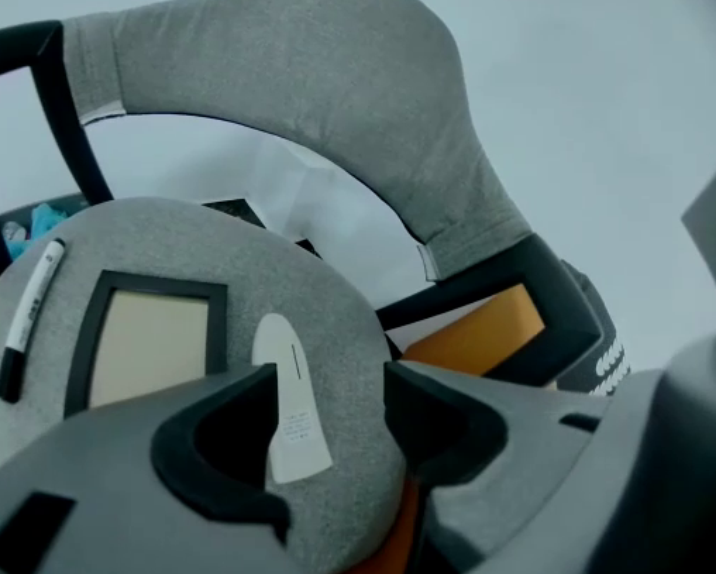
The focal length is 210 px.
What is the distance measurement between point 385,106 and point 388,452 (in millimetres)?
391

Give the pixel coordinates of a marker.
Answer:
[28, 313]

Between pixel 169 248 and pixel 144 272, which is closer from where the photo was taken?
pixel 144 272

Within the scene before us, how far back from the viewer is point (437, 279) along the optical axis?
250 mm

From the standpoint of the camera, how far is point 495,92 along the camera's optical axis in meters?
0.300

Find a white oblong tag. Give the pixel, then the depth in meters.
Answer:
(289, 392), 0.145 meters

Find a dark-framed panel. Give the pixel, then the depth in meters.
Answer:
(152, 346), 0.113 meters

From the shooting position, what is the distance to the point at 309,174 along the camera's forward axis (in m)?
0.532

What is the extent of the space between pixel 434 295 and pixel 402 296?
0.407 meters

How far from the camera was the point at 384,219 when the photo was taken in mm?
586

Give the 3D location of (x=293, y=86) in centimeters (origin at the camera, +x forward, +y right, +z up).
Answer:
(19.2, -7.5, 25.3)

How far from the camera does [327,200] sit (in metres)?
0.655

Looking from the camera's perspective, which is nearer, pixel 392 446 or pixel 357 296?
pixel 392 446

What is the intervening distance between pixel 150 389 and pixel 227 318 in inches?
3.34

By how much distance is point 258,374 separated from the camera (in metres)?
0.080

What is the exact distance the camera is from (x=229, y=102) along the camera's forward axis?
0.175 meters

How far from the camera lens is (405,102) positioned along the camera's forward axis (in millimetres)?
210

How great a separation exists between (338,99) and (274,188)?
1.578 feet

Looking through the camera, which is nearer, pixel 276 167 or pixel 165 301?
pixel 165 301

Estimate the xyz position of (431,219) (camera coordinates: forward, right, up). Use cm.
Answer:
(25.0, 9.3, 8.2)
